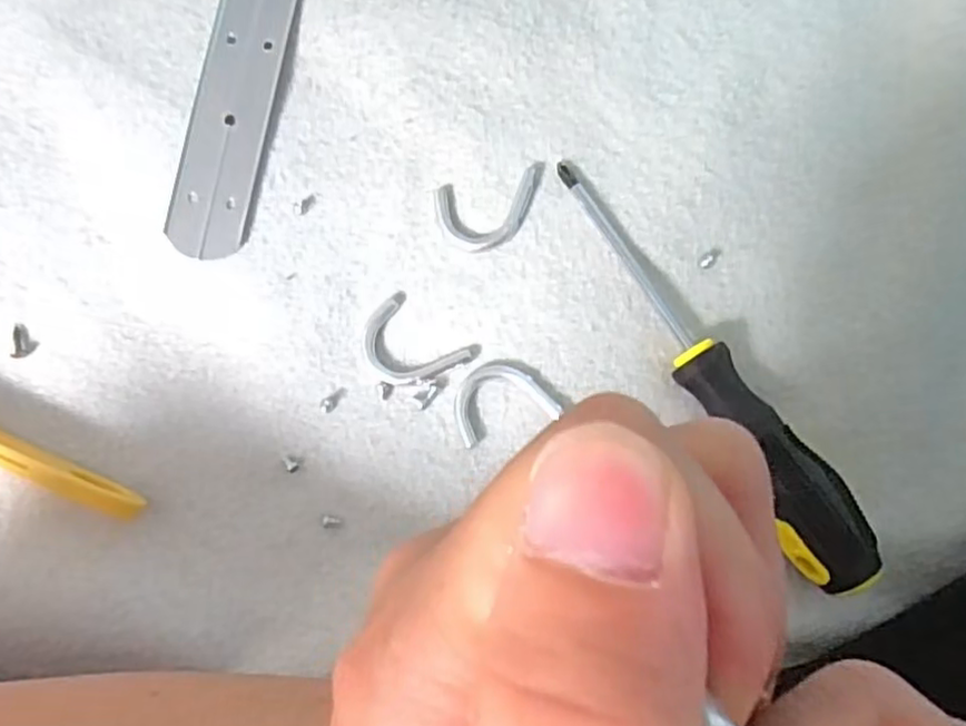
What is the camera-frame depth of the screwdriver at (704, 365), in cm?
28.8
